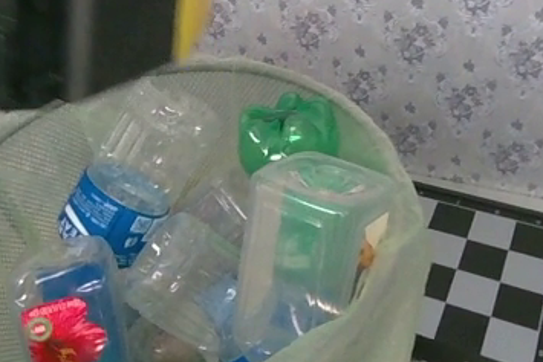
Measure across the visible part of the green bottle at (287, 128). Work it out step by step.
True size ≈ 5.8 cm
Edge pixels: (238, 140), (335, 118)
Apparent size = √((335 - 238)² + (140 - 118)²) = 99 px
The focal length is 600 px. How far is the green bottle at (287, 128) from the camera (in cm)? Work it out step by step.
Depth = focal length × true size / apparent size = 600 × 5.8 / 99 = 35.2 cm
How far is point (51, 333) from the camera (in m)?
0.320
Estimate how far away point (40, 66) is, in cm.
17.3
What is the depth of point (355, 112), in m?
0.349
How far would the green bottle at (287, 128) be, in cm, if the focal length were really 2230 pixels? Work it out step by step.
Depth = focal length × true size / apparent size = 2230 × 5.8 / 99 = 130.6 cm
